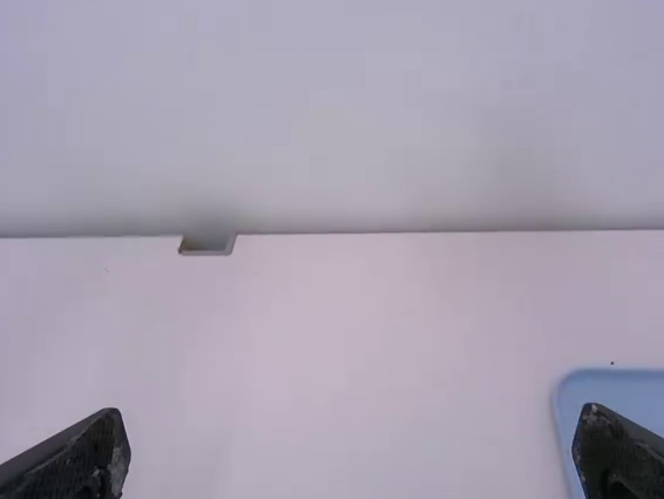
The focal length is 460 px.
How far off is the point at x=92, y=218 from whoever took this picture? I need it in centimeters. Tell me briefly. Looks like 57.9 cm.
How far off is the point at x=570, y=352 from whoever took this picture? I need it in centimeters. Tell me briefly. Looks like 40.0 cm.
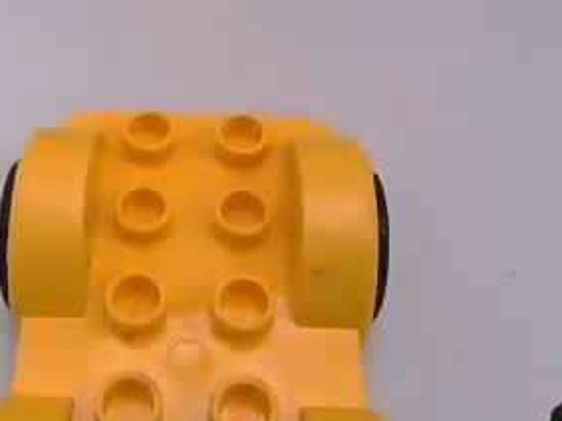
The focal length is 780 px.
How far off is the point at x=418, y=10 from whoever took this picture? I need it in centimeters. Tell me briefly. Looks like 19.2 cm.
How far off is the point at x=72, y=130 from whoever took this picture? I need it in centimeters. Tell me briefly. Looks like 12.8 cm.
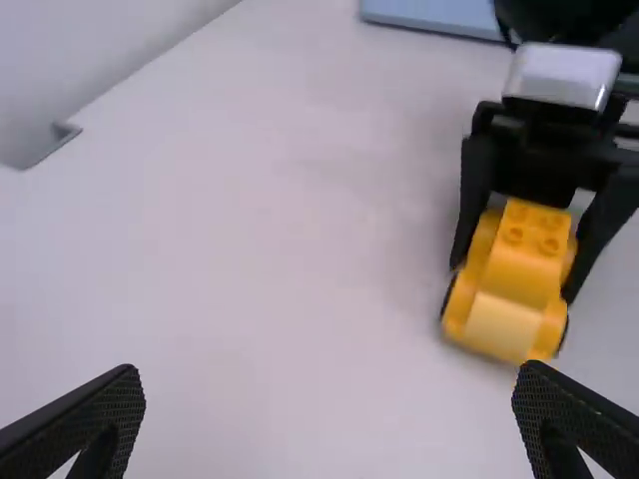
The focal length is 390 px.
How far off is the point at x=476, y=273 from whoever took this picture? I need it in centimeters. Tell me briefly. Looks like 21.0 cm.
How far off is the point at x=319, y=291 from whoever took this picture? I need it in centimeters. Tell me briefly. Looks like 24.7 cm.
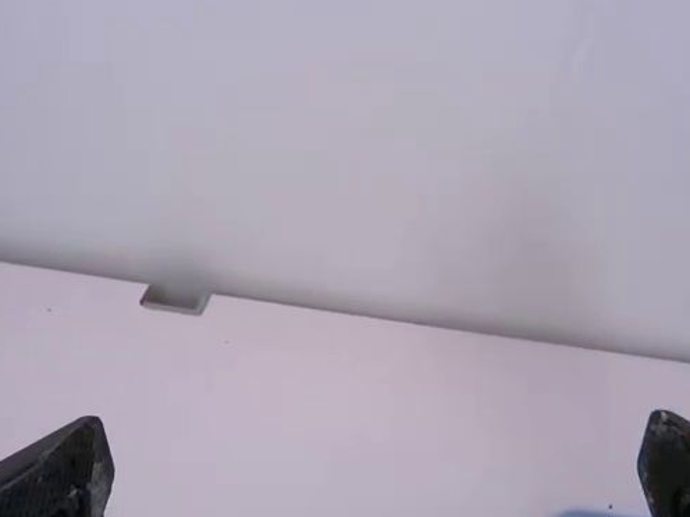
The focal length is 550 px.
How far off is the point at x=642, y=402 from whoever took this picture? I need it in centimeters. Tell me briefly. Looks like 49.4 cm.
How far off is the point at x=258, y=350 from whoever took this picture? I need it in centimeters. Tell me briefly. Looks like 51.6 cm.
